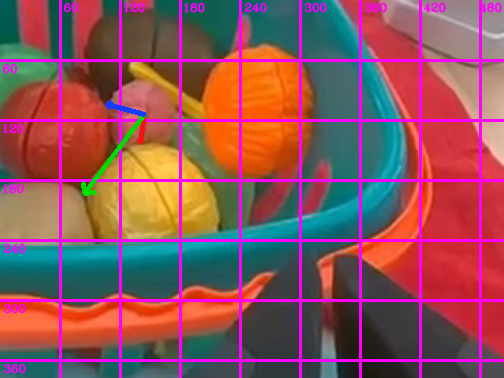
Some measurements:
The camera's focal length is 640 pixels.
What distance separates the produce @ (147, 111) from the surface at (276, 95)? 5.7 cm
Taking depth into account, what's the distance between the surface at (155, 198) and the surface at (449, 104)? 22.5 cm
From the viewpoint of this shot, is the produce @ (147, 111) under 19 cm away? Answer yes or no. No
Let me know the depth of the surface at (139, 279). 15.9 cm
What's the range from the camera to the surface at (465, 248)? 30.7 cm
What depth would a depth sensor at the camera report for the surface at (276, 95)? 24.1 cm
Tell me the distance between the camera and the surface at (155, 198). 23.9 cm
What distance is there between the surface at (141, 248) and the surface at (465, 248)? 19.7 cm
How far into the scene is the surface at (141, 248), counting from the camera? 16.0 cm
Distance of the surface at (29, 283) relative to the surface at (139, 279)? 2.6 cm
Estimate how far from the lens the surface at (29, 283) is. 15.2 cm
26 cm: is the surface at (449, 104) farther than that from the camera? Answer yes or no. Yes
